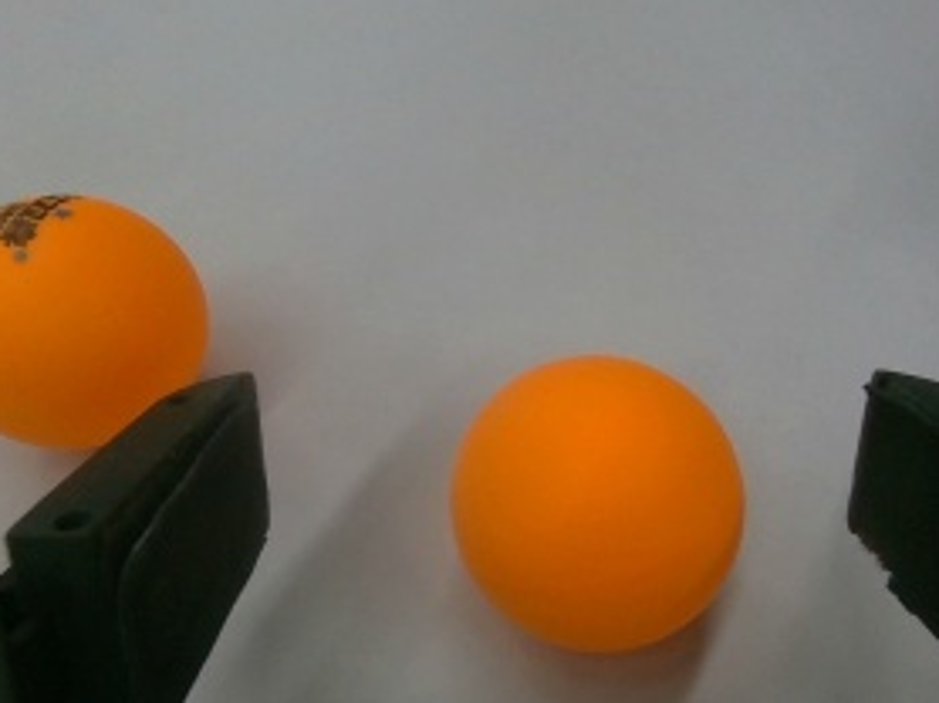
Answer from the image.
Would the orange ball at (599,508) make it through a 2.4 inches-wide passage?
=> yes
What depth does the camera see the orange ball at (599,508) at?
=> 8.6 centimeters or so.
